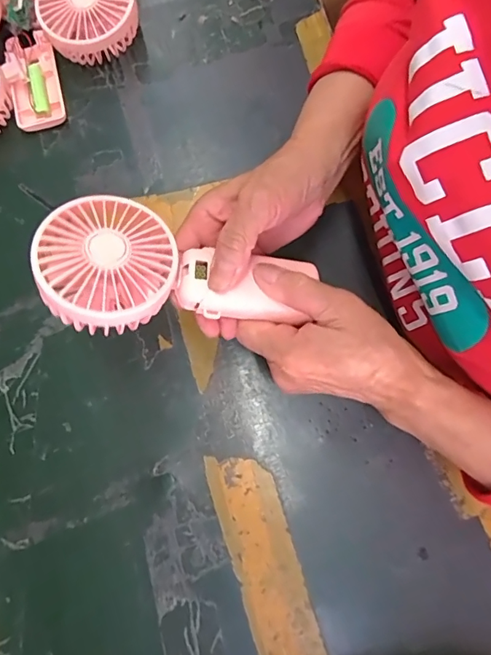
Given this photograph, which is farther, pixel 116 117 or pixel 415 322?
pixel 116 117

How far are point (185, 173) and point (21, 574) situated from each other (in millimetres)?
353

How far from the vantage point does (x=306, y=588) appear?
0.377 metres

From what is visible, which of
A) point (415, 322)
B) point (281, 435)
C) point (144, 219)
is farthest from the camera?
point (281, 435)

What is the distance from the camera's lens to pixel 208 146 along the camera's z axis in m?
0.405

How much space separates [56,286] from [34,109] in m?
0.230

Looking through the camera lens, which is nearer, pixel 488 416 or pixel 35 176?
pixel 488 416

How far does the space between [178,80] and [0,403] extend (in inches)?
13.00

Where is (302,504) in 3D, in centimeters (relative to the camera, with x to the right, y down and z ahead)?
(4.0, 13.3, 38.2)

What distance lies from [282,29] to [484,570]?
47.5 centimetres

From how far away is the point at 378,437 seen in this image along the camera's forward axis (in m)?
0.388

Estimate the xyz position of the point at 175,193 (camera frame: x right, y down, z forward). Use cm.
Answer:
(-6.4, -12.1, 39.5)

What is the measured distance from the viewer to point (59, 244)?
26.5 centimetres

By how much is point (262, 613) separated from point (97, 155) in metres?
0.396

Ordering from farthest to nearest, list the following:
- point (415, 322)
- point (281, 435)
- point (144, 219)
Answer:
1. point (281, 435)
2. point (415, 322)
3. point (144, 219)

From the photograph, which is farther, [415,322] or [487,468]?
[415,322]

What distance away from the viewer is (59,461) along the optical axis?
0.373 metres

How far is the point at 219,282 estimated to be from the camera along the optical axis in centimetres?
28.7

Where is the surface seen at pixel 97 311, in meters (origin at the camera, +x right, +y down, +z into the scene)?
(-0.086, -0.011, 0.257)

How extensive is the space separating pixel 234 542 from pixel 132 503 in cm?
8.4

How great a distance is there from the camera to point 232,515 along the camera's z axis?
0.378m

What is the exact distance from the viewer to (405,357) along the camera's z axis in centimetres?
29.9

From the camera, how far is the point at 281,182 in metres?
0.286
